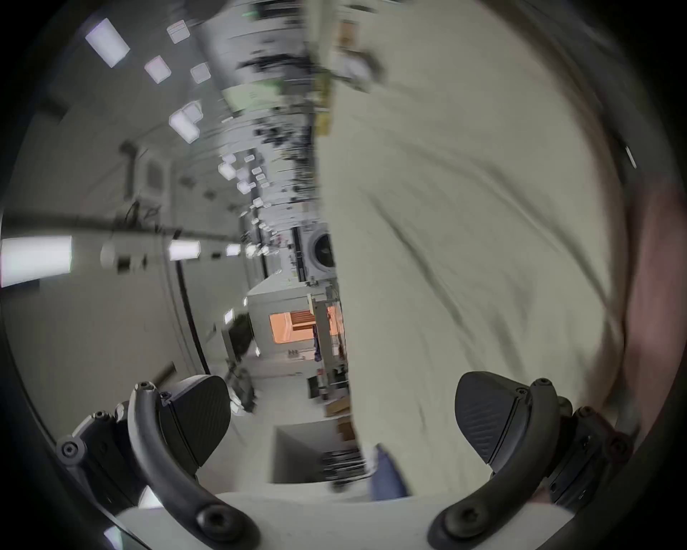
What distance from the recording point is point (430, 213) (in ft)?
0.754

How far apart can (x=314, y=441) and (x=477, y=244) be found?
6.770 m

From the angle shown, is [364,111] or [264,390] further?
[264,390]

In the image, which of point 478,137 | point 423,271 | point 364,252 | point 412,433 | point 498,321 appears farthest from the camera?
point 364,252

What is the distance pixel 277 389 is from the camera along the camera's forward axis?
19.563 feet

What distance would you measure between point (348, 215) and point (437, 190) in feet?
1.352

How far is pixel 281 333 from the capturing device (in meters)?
7.072

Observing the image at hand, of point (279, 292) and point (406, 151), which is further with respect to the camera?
point (279, 292)

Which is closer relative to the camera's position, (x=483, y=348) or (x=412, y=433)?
(x=483, y=348)

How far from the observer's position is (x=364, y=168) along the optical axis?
15.77 inches

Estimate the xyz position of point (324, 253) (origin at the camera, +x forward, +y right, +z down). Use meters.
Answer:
(2.167, -0.211, -0.234)

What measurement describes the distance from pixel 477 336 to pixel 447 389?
0.106 metres

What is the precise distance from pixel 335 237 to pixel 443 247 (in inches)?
27.60

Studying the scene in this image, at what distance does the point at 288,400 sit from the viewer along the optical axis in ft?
17.922

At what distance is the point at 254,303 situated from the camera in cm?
674.0

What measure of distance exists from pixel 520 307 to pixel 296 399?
6.849 meters

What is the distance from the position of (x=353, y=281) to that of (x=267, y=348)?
7.375 m

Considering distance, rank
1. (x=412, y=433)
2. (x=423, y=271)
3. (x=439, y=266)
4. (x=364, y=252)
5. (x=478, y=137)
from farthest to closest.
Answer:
1. (x=364, y=252)
2. (x=412, y=433)
3. (x=423, y=271)
4. (x=439, y=266)
5. (x=478, y=137)

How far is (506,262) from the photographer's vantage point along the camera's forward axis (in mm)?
136

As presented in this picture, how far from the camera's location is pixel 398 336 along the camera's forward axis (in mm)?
379

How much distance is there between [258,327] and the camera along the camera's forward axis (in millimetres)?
6839

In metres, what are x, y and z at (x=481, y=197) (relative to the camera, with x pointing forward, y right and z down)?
(0.148, 0.124, -0.070)

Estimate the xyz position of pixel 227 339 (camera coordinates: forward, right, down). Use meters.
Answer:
(5.249, -3.496, 1.926)
